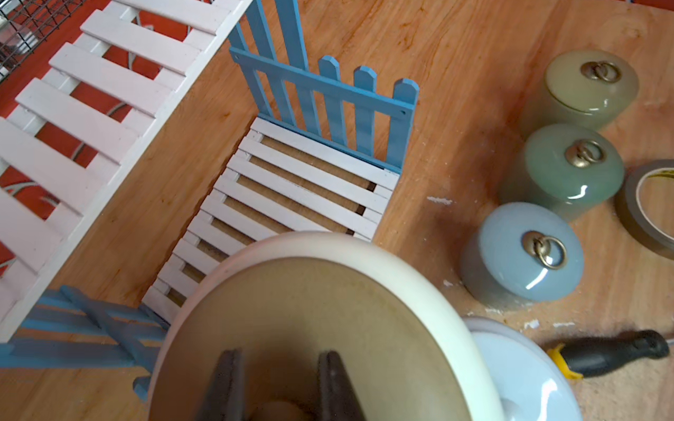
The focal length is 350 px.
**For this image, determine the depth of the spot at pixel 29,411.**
0.381 metres

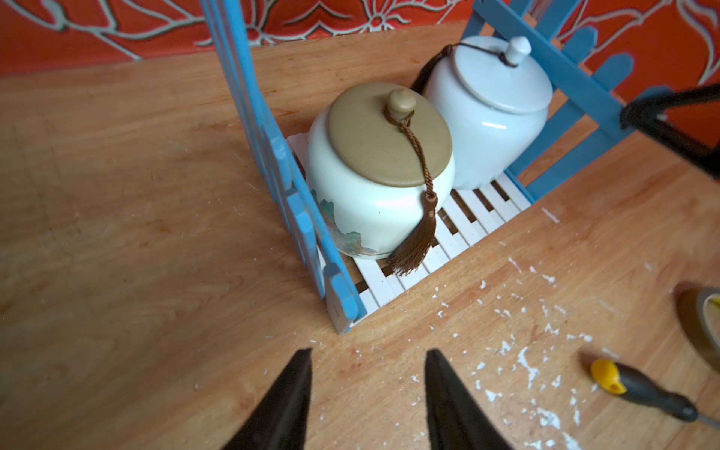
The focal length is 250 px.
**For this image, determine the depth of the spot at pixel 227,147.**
0.300 metres

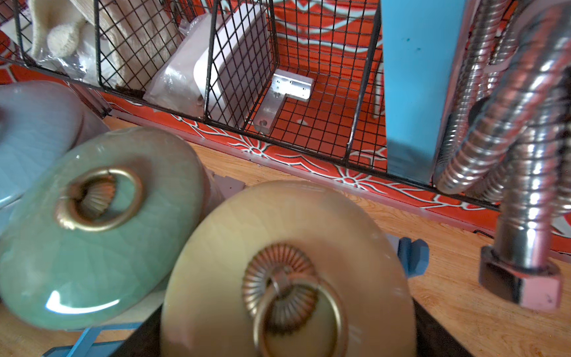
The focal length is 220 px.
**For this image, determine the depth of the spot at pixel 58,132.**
0.113 metres

